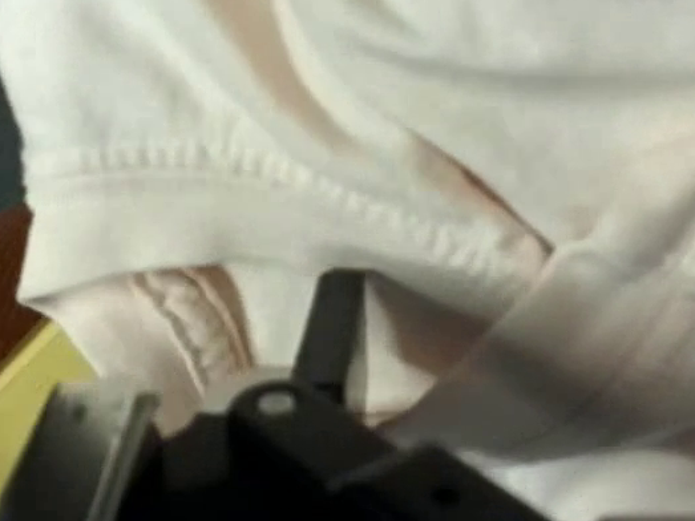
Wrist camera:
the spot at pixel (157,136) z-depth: 16 cm.
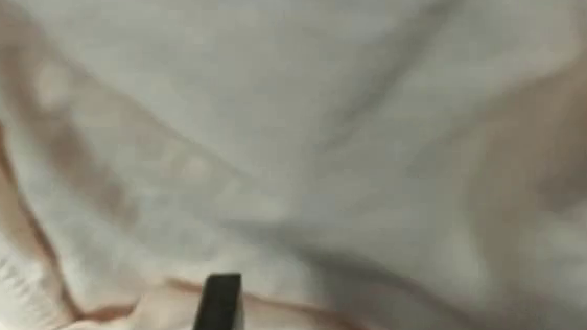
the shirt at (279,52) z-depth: 15 cm.
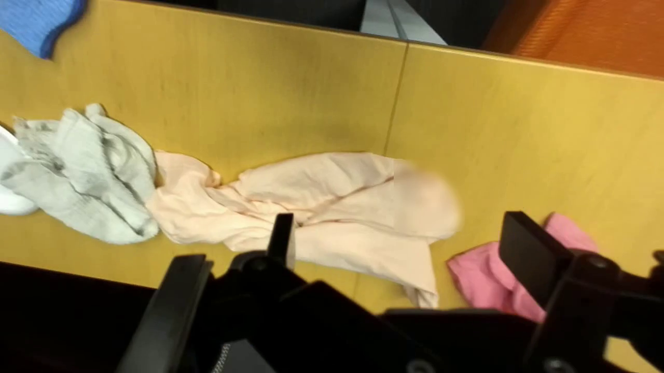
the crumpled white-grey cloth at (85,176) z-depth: 49 cm.
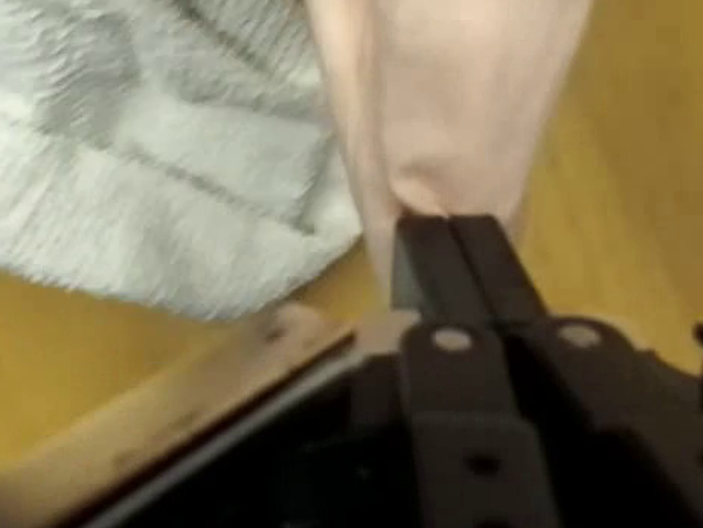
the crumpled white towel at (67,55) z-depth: 33 cm.
